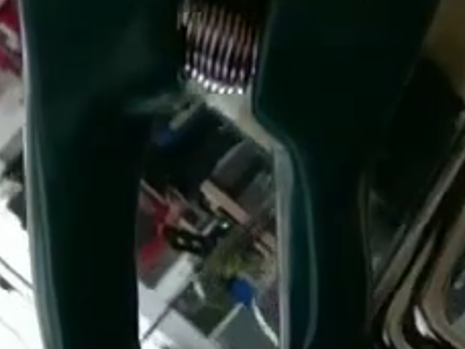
Operator: gripper aperture needed for the spring in mm? No need to be exact. Spell it out.
Robot: Ten millimetres
Operator: What's the range from the camera to the spring in mm? No need to be exact. Spell it out.
Robot: Eighty-nine millimetres
